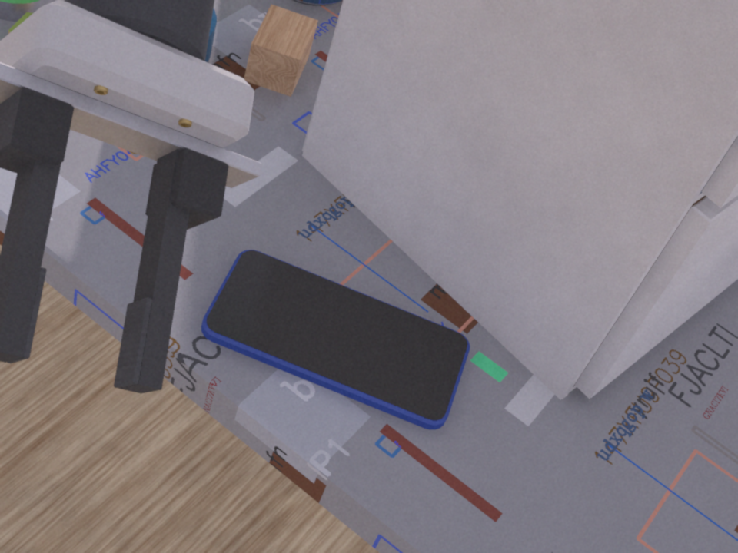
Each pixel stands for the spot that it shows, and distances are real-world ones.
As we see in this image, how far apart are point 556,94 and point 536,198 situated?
6.5 cm

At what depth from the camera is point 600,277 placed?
61.4 cm

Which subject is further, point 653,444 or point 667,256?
point 653,444

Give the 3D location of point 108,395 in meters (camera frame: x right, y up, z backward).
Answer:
(-0.310, -0.142, -1.381)

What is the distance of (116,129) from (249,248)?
0.28m

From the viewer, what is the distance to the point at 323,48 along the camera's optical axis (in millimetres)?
834

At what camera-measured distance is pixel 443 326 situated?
2.236ft

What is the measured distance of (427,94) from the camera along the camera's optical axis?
2.127 ft

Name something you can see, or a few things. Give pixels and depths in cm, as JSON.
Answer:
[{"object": "phone", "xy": [337, 339], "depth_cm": 65.7}]

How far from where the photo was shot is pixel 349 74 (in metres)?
0.69

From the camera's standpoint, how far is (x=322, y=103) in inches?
28.30

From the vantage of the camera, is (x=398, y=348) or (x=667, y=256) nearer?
(x=667, y=256)

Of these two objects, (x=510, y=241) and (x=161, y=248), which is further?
(x=510, y=241)

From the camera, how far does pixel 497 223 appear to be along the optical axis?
65.2 centimetres

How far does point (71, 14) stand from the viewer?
395 millimetres

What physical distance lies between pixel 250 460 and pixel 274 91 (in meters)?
0.68

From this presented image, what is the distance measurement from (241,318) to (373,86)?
157 mm

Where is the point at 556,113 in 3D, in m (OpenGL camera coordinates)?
(0.095, 0.083, -0.588)
